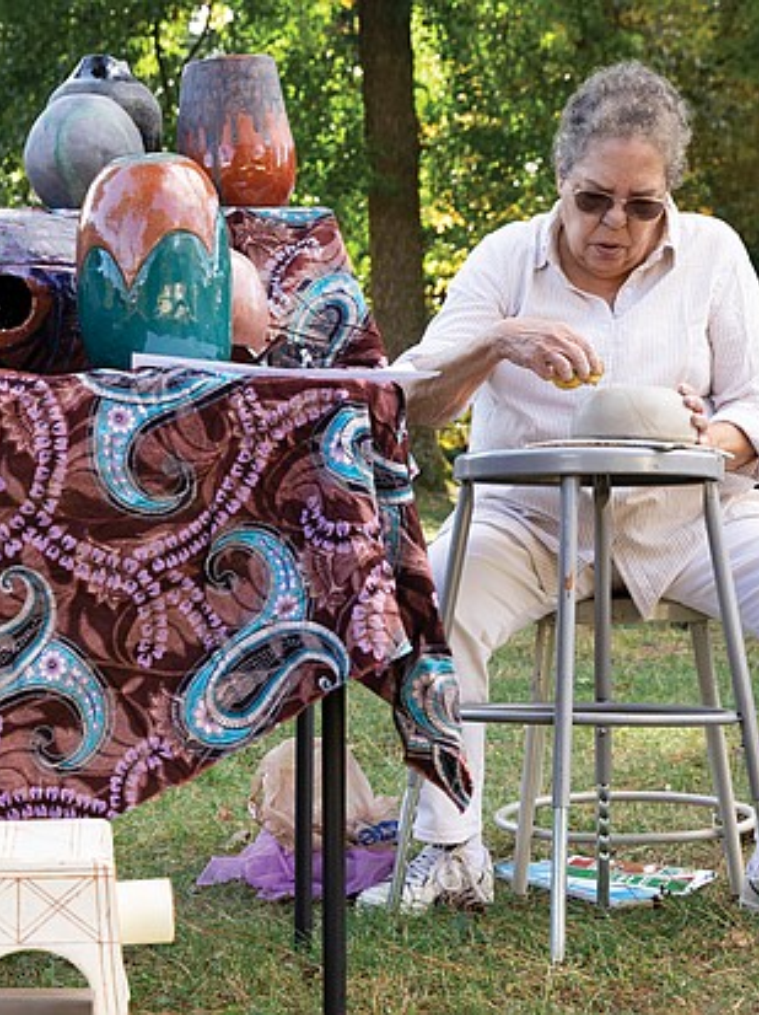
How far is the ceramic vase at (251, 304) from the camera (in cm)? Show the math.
Edges: (250, 260), (251, 356)
True size ≈ 13.4 cm
Size in the image = √((251 − 250)² + (356 − 260)²) = 96 px
Focal length ≈ 2040 px
Depth = focal length × true size ÷ size in the image = 2040 × 13.4 ÷ 96 = 284.8 cm
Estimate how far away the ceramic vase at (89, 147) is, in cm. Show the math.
Edges: (31, 188), (124, 110)
True size ≈ 18.0 cm
Size in the image = √((124 − 31)² + (188 − 110)²) = 121 px
Depth = focal length × true size ÷ size in the image = 2040 × 18.0 ÷ 121 = 303.5 cm
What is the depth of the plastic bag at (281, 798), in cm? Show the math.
Edges: (248, 798), (397, 799)
True size ≈ 28.9 cm
Size in the image = √((397 − 248)² + (799 − 798)²) = 149 px
Depth = focal length × true size ÷ size in the image = 2040 × 28.9 ÷ 149 = 395.7 cm
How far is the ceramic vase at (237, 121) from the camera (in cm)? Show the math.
Edges: (238, 53), (238, 207)
True size ≈ 23.8 cm
Size in the image = 207 − 53 = 154 px
Depth = focal length × true size ÷ size in the image = 2040 × 23.8 ÷ 154 = 315.3 cm
